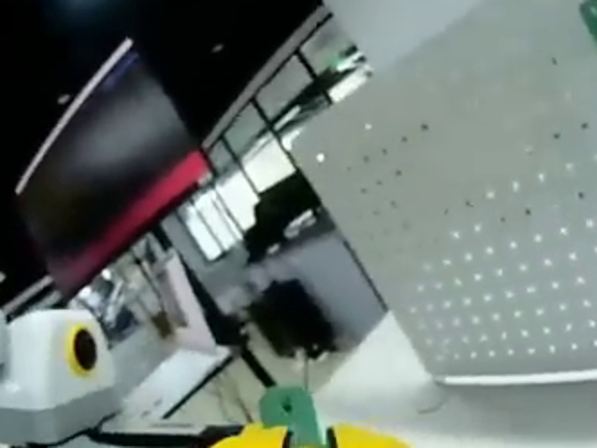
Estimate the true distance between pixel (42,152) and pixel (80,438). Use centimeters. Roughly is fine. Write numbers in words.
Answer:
eighty-six centimetres
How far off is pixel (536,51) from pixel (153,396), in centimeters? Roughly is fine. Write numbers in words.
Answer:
ninety-three centimetres
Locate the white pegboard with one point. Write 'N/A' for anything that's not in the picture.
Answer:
(590,218)
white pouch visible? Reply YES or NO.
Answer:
NO
